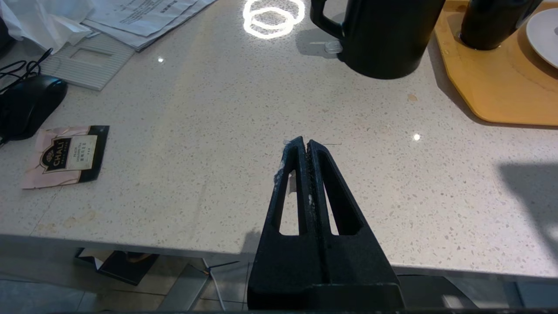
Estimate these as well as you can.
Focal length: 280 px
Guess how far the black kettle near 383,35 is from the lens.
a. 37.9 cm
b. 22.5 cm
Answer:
a
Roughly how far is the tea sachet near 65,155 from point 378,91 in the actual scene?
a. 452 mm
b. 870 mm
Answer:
a
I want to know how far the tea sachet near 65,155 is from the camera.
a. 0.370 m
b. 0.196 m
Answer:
a
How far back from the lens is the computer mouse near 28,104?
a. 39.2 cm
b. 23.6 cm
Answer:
a
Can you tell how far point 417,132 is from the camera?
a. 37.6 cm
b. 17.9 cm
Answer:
a
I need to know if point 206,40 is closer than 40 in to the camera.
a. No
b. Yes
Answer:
b
